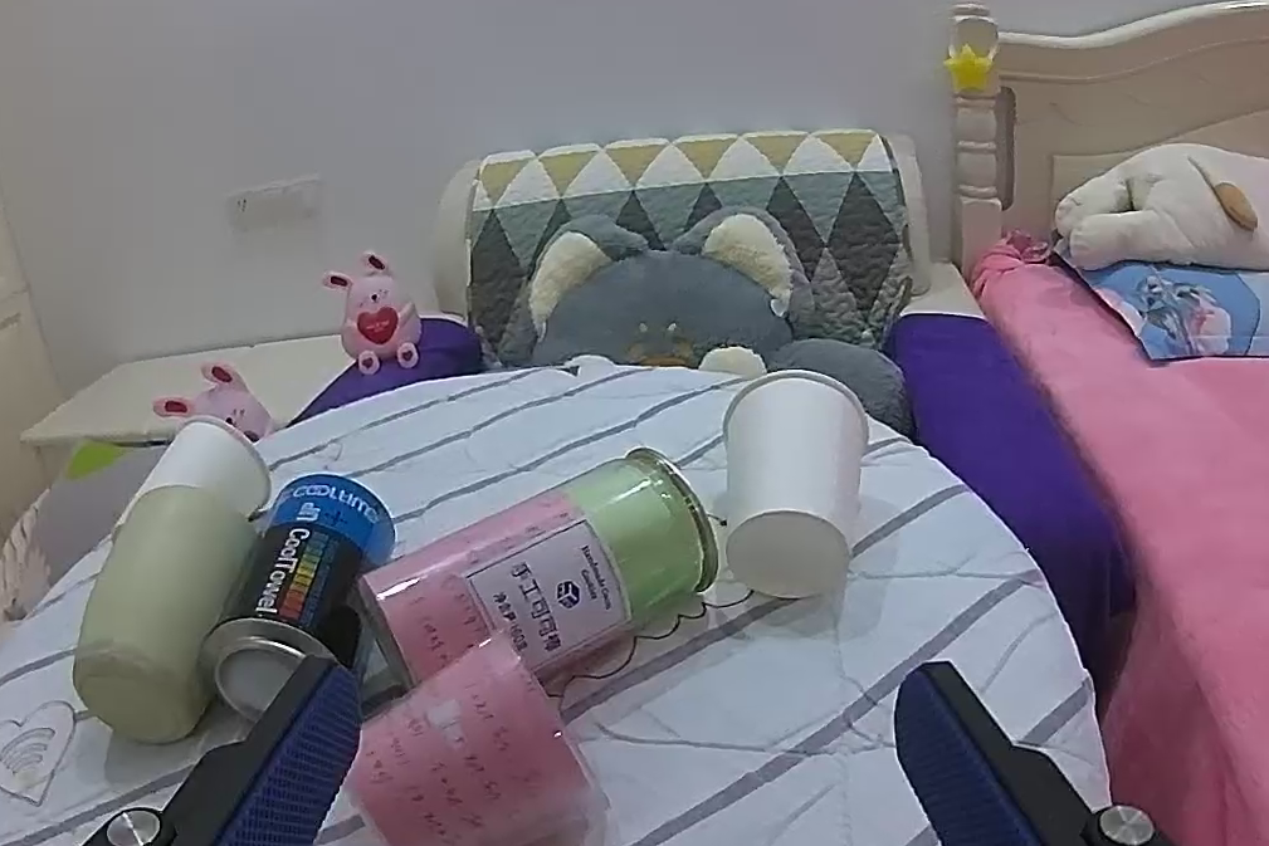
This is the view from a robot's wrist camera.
**Question:** Printing this photo line by line beginning at the top, would the white paper cup seen at <794, 424> start printing earlier than the pink cup seen at <464, 769>?
**Answer:** yes

**Question:** Suppose I rotate this shot 90° counterclockwise to make it portrait. Will the white paper cup seen at <794, 424> sit higher or lower in the frame than the pink cup seen at <464, 769>?
**Answer:** higher

**Question:** Consider two claims. First: the white paper cup seen at <794, 424> is farther from the lens than the pink cup seen at <464, 769>. Second: the pink cup seen at <464, 769> is farther from the lens than the white paper cup seen at <794, 424>. Which one is correct, the first claim or the second claim?
**Answer:** the first claim

**Question:** Which should a helper touch first if told to work through the objects from left to right in this photo, the pink cup seen at <464, 769> or the white paper cup seen at <794, 424>?
**Answer:** the pink cup

**Question:** Which of the pink cup seen at <464, 769> or the white paper cup seen at <794, 424> would a ball rolled straight from the camera at constant speed take longer to hit, if aimed at each in turn?
**Answer:** the white paper cup

